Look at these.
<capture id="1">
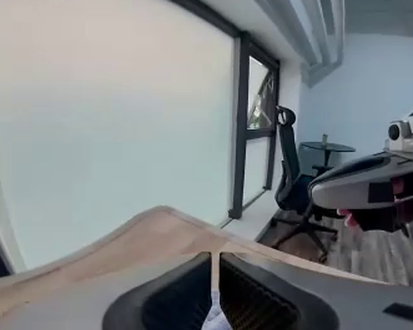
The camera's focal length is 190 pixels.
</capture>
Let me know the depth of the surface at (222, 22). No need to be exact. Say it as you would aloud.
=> one hundred twenty centimetres
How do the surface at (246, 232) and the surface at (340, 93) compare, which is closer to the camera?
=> the surface at (246, 232)
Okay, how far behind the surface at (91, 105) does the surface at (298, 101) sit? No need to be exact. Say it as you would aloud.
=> one hundred forty-four centimetres
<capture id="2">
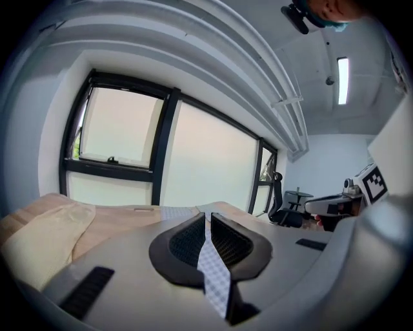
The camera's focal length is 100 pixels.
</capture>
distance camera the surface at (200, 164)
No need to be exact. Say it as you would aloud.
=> one hundred eighteen centimetres
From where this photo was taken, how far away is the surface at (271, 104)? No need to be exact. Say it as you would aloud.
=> one hundred eight centimetres
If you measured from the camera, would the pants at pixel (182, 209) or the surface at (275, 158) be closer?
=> the pants at pixel (182, 209)
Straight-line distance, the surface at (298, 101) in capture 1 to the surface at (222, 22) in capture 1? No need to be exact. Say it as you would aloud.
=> one hundred forty-six centimetres
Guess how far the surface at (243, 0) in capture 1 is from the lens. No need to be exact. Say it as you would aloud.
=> ninety-four centimetres
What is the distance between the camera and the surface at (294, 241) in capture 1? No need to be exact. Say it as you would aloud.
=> one hundred sixty-one centimetres
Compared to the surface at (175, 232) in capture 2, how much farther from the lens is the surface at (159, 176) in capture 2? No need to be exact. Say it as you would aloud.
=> seventy-five centimetres
